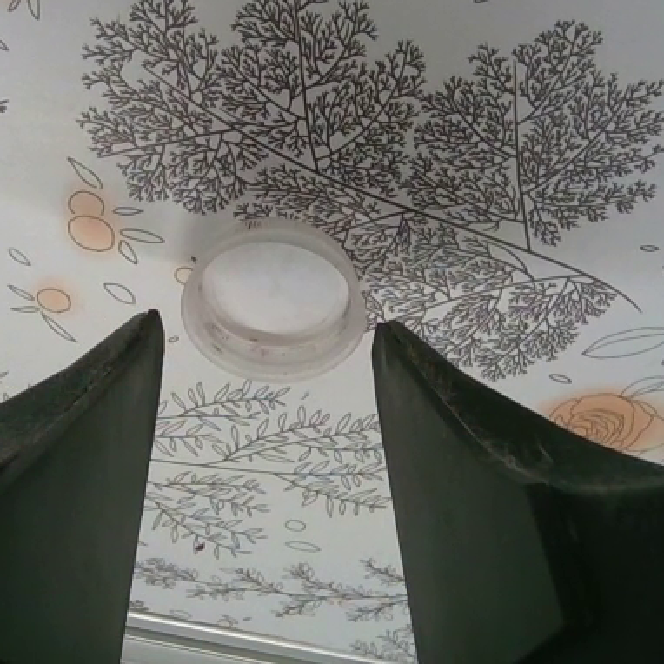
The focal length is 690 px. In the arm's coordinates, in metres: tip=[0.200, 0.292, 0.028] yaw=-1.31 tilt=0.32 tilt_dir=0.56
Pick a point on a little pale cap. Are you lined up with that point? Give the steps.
Little pale cap: pixel (273, 303)
Going straight down, the gripper lands at: (274, 284)
Error right in the image ≈ -0.001 m
Error up in the image ≈ -0.006 m
Image right, in the arm's axes = (cos(yaw), sin(yaw)) = (cos(-1.31), sin(-1.31)) = (0.258, -0.966)
Image up, in the arm's axes = (-sin(yaw), cos(yaw)) = (0.966, 0.258)
Move = error right × image right + error up × image up = -0.001 × (0.258, -0.966) + (-0.006) × (0.966, 0.258) = (-0.006, -0.001) m
Target = tip + move = (0.200, 0.292) + (-0.006, -0.001) = (0.194, 0.291) m
Length of the move = √((-0.006)² + (-0.001)²) = 0.006 m
Lined up (within 0.02 m)? 0.006 < 0.02, so yes
